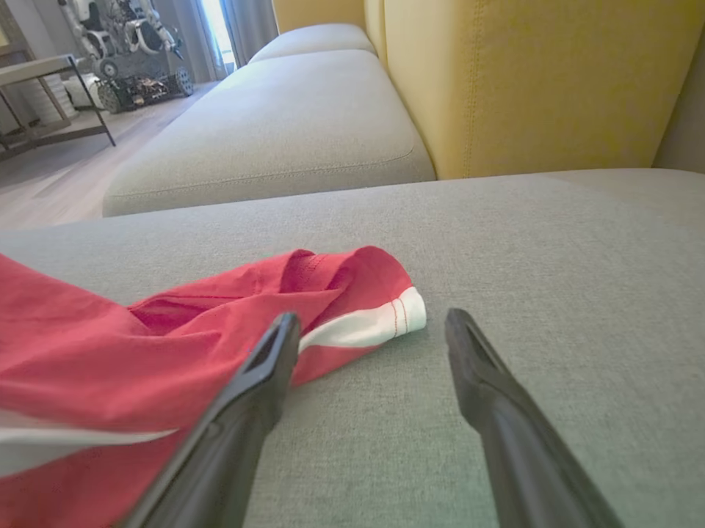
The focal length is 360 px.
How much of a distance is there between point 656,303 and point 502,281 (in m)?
0.091

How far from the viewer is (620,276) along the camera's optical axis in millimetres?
230

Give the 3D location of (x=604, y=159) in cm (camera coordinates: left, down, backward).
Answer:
(-35.9, -14.9, -50.5)

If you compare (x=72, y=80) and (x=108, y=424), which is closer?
(x=108, y=424)

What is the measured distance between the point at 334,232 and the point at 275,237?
2.04 inches

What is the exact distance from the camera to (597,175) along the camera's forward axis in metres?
0.382

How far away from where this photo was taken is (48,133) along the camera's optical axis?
8.679 feet

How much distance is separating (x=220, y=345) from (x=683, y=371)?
0.232 meters

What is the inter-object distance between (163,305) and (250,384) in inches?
5.97

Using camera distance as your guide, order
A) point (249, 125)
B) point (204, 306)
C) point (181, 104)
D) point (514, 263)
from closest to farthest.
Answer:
point (204, 306) → point (514, 263) → point (249, 125) → point (181, 104)

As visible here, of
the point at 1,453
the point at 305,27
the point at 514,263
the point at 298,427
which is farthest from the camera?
the point at 305,27

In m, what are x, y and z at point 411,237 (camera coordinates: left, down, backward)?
(-0.048, -0.021, -0.291)

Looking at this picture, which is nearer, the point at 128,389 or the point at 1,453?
the point at 1,453

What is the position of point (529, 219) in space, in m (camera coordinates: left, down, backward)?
(-0.148, -0.037, -0.300)

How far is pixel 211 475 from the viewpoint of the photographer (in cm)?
6.0

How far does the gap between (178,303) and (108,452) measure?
0.081 metres

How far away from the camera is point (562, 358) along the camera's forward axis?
185 mm

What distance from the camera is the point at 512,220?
301 millimetres

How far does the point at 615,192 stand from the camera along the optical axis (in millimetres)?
332

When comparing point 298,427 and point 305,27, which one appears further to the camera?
point 305,27

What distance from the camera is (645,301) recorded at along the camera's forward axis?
20.9 cm

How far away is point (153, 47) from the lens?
2931mm
